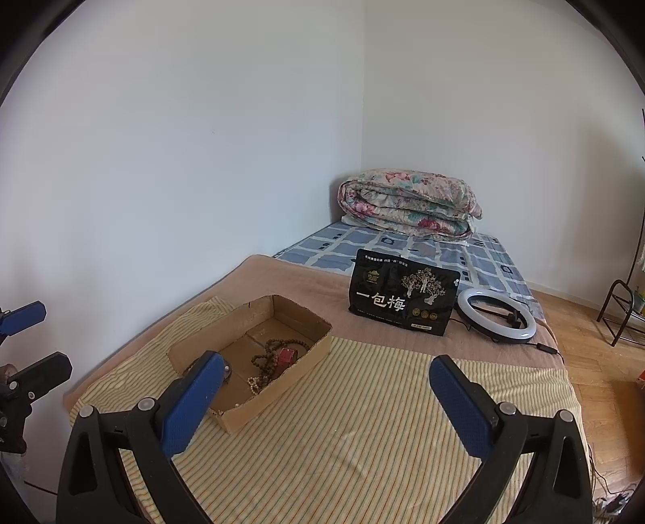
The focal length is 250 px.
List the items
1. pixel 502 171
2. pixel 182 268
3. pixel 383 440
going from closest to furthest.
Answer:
1. pixel 383 440
2. pixel 182 268
3. pixel 502 171

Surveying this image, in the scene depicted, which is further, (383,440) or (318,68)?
(318,68)

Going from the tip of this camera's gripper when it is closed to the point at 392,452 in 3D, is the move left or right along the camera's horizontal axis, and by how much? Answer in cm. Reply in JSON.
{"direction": "right", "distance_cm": 9.3}

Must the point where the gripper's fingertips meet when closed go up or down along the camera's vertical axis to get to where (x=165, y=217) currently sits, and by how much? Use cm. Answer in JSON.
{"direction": "up", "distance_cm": 18.4}

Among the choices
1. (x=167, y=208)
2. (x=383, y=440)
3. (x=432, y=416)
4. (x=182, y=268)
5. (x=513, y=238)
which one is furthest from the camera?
(x=513, y=238)

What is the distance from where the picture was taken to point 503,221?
51.92 inches

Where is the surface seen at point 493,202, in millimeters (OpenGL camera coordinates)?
(1116, 520, -1301)

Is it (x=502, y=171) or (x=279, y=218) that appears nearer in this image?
(x=279, y=218)

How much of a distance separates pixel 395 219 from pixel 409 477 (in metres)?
1.131

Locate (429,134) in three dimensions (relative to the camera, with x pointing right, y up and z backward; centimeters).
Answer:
(67.8, 94.8, -129.4)

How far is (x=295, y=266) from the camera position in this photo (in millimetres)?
768

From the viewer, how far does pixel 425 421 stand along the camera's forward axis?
313 millimetres

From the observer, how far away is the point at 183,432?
65 millimetres

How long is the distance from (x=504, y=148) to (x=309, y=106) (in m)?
1.249

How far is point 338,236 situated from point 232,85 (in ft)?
2.604

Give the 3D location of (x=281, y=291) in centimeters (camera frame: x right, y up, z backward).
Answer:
(-11.3, -2.8, -65.4)

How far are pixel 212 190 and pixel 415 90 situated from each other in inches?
57.83

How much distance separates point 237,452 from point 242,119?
0.786m

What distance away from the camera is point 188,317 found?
517 millimetres

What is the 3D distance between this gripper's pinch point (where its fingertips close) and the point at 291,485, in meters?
0.248

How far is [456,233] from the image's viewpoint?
109.6 centimetres

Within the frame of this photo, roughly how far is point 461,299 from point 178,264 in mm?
735

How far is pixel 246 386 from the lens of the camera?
0.369 metres

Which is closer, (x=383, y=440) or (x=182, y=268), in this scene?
(x=383, y=440)

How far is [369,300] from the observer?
547mm

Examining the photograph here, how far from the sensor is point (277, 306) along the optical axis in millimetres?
518

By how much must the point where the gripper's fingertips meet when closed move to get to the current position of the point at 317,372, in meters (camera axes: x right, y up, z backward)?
(-0.013, -0.123, -0.286)
